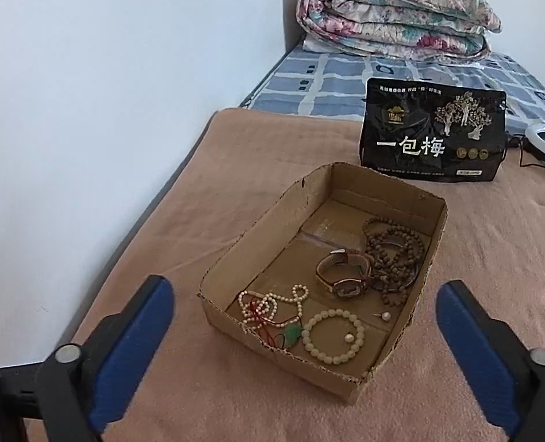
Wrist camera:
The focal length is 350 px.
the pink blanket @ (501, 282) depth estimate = 355 millimetres
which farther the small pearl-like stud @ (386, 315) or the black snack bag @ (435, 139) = the black snack bag
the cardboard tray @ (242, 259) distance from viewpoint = 361 millimetres
